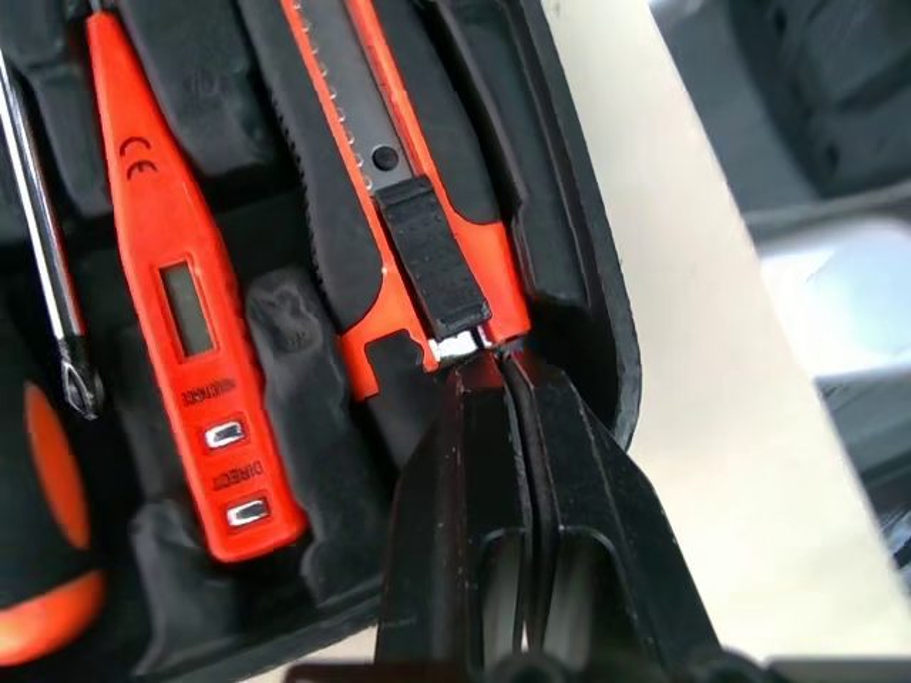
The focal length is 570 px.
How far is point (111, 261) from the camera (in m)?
0.108
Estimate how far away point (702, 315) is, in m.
0.130
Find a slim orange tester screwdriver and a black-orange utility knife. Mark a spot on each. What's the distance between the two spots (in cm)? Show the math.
Slim orange tester screwdriver: pixel (178, 299), depth ≈ 10.0 cm
Black-orange utility knife: pixel (412, 214), depth ≈ 10.1 cm
Offset in the image plane ≈ 4.4 cm
Depth offset = 10.1 − 10.0 = 0.1 cm
Total distance = √(offset in the image plane² + depth offset²) = √(4.4² + 0.1²) = 4.4 cm
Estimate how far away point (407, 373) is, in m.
0.101
